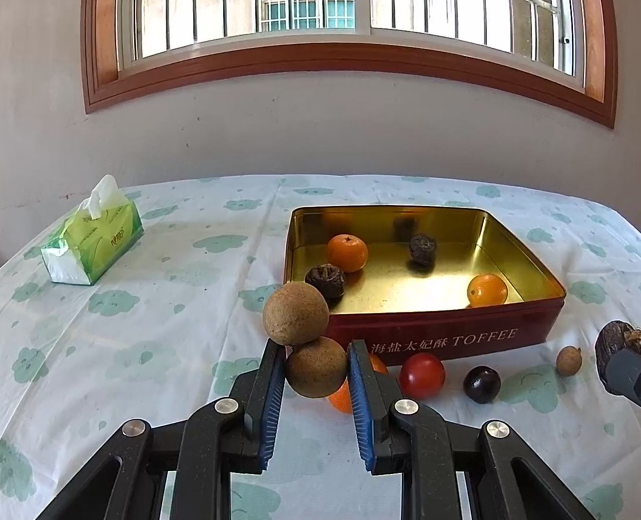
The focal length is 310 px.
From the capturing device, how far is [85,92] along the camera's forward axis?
58.6 cm

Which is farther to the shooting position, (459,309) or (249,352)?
(249,352)

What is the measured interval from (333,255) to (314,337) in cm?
19.7

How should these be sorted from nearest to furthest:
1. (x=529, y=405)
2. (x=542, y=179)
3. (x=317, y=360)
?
(x=317, y=360) → (x=529, y=405) → (x=542, y=179)

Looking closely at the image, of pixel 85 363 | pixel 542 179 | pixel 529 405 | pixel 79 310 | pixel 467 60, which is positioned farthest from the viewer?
pixel 542 179

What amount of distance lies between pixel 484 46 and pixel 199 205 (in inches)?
32.47

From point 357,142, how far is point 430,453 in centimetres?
70.0

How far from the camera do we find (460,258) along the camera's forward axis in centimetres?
34.1

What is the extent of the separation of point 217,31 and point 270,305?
3.248ft

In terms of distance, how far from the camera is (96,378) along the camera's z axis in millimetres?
191

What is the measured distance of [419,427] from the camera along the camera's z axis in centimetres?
7.0

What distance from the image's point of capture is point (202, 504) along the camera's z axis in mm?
43

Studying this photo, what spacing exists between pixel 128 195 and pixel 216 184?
0.209 meters

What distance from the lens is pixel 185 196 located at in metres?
0.530

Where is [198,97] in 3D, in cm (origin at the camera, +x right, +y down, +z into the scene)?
(-29.3, -39.7, 63.2)

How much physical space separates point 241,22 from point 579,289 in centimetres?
102.8

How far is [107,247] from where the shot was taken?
1.046 feet

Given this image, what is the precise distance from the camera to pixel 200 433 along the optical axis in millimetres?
66

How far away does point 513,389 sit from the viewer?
186 mm

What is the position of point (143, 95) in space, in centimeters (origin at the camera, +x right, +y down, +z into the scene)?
(-45.3, -43.0, 61.6)

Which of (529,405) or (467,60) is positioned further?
(467,60)

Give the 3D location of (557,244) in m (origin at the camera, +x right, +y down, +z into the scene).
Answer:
(0.366, -0.026, 0.373)
